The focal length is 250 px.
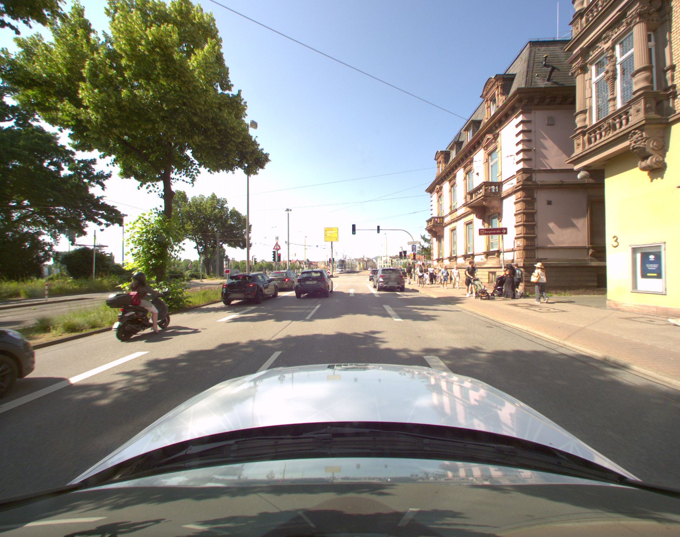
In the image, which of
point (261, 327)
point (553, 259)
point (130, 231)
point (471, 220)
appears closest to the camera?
point (261, 327)

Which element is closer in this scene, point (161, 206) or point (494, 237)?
point (161, 206)

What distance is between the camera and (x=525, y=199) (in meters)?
13.0

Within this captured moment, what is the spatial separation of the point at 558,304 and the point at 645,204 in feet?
12.8

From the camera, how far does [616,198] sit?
27.5ft

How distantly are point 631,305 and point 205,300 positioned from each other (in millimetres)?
16279

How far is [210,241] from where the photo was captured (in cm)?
4438

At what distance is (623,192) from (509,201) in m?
6.33

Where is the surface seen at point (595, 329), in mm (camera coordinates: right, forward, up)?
(5780, 5875, -1422)

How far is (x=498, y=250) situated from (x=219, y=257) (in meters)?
36.3

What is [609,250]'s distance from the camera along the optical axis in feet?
28.3

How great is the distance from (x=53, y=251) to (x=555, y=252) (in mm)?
55642

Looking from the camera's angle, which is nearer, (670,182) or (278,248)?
(670,182)

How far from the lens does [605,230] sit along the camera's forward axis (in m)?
8.70

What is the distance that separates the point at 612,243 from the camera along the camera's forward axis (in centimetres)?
853

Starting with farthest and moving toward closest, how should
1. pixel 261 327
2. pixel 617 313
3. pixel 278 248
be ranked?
pixel 278 248, pixel 617 313, pixel 261 327

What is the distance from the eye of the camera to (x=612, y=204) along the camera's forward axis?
8.52m

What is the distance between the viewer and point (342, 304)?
10605mm

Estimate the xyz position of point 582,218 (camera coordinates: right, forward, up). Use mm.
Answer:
(12148, 12990, 2454)

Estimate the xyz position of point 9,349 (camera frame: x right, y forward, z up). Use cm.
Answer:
(-438, 332, -106)

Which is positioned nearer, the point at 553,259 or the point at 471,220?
the point at 553,259

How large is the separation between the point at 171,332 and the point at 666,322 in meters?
12.4

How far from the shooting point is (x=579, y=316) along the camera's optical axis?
7.48 meters
